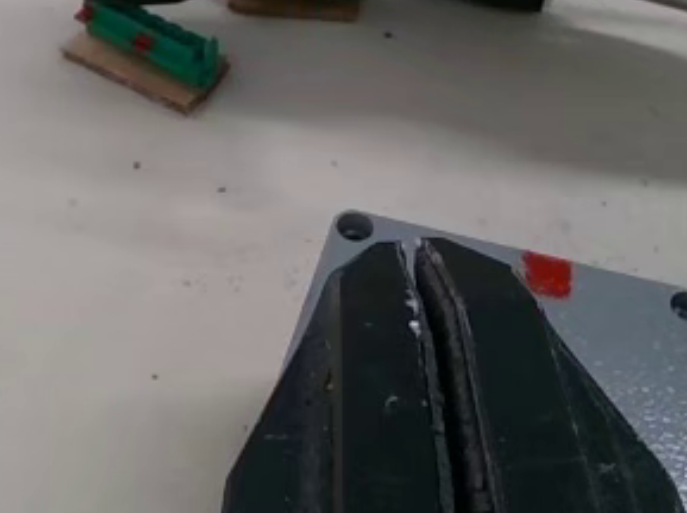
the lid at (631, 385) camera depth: 165 millimetres
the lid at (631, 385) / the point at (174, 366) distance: 108 millimetres
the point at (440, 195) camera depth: 271 millimetres
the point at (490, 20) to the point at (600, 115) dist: 55 millimetres
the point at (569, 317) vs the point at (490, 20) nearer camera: the point at (569, 317)
